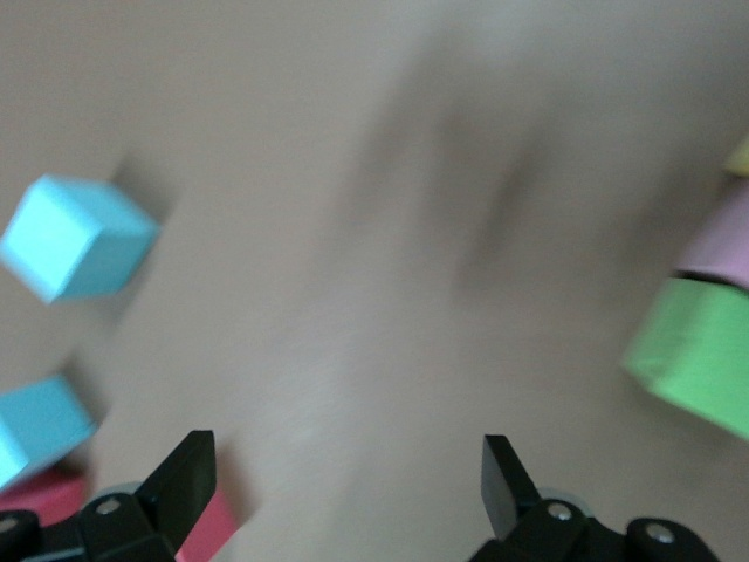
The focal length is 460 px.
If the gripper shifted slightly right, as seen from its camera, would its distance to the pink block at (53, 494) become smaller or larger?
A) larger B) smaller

A

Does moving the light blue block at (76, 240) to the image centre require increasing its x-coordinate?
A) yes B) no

A

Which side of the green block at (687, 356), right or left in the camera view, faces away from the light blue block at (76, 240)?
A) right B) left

A

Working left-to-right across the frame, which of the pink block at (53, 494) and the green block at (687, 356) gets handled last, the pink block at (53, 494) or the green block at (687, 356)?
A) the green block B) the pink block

A

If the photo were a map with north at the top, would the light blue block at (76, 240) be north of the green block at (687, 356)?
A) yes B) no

A

